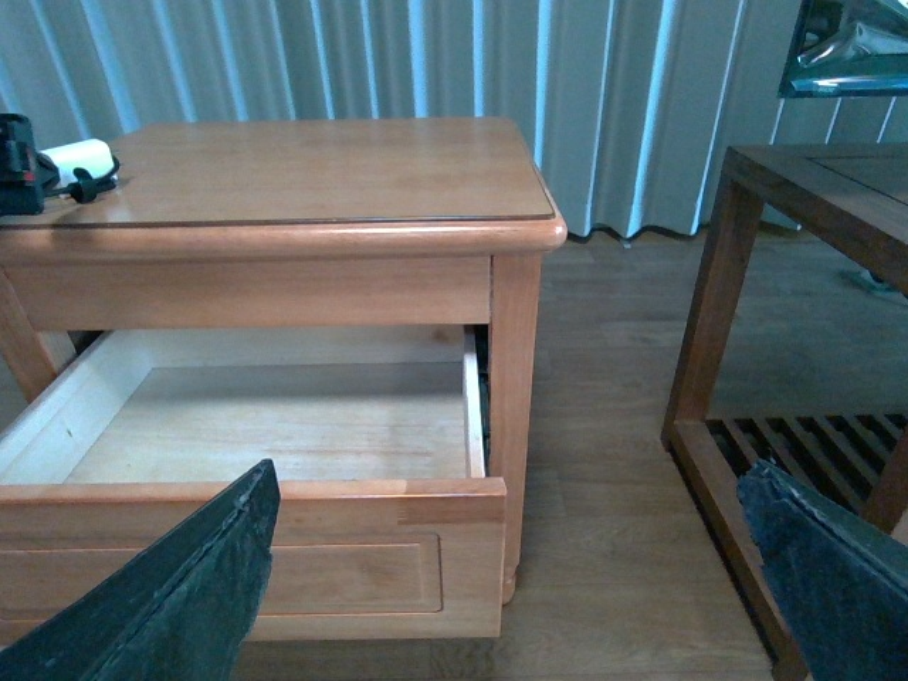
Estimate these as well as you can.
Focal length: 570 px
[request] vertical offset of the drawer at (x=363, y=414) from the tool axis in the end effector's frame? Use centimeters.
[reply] 25.1 centimeters down
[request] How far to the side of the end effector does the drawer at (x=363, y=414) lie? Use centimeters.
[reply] 9.5 centimeters left
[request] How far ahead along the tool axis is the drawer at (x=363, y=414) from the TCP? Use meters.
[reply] 0.351 meters
